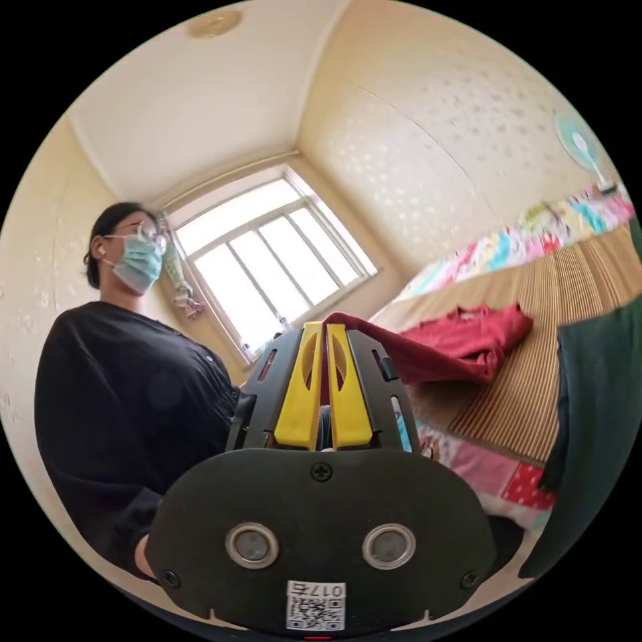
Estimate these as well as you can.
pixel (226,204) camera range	222 centimetres
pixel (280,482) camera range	4 centimetres
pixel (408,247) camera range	206 centimetres
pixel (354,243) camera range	236 centimetres
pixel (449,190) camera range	118 centimetres
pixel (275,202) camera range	239 centimetres
